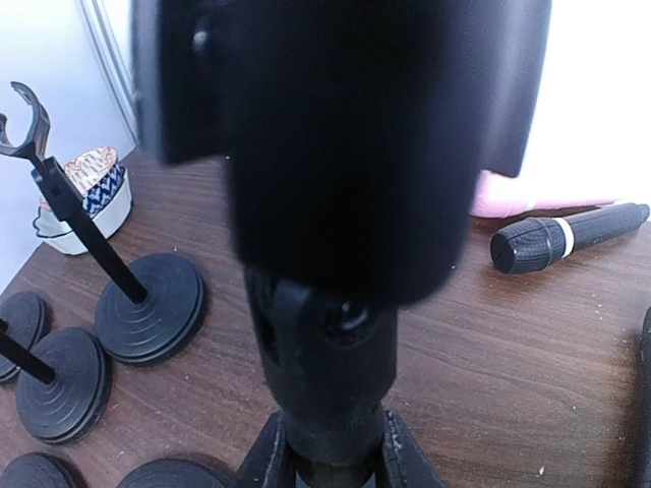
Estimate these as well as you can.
Check whether the distance from the camera to the point at (558, 168) exceeds 200 millimeters. True or false?
Answer: True
Check whether the distance from the camera to the point at (86, 174) exceeds 200 millimeters. True or false?
Answer: True
Check whether the distance from the camera to the point at (600, 268) exceeds 570 millimeters. True or false?
Answer: False
Check whether the distance from the camera to the point at (79, 435) exceeds 100 millimeters. True or false?
Answer: True
Check whether the distance from the camera to the point at (241, 390) exceeds 400 millimeters. True or false?
Answer: False
Check whether the distance from the camera to the point at (522, 357) exceeds 120 millimeters. True or false?
Answer: True
What is the Euclidean distance between the point at (367, 437) and the point at (600, 268)?
Answer: Approximately 318 millimeters.
